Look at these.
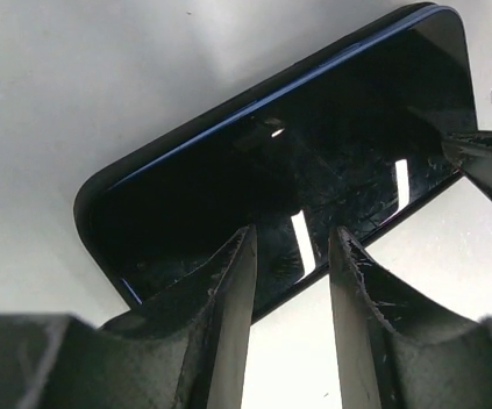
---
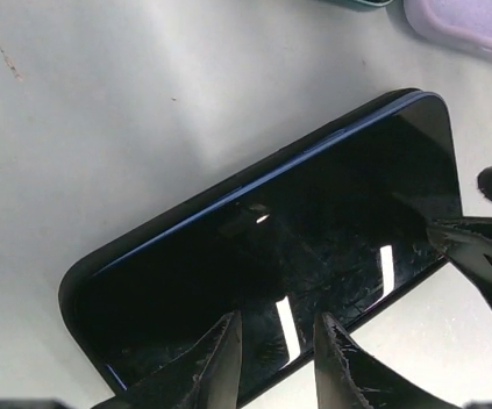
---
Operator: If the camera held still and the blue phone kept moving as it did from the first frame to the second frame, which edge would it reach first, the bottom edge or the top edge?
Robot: The bottom edge
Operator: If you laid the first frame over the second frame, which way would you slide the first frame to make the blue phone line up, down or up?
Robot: Down
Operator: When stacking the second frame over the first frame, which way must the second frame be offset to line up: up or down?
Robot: Up
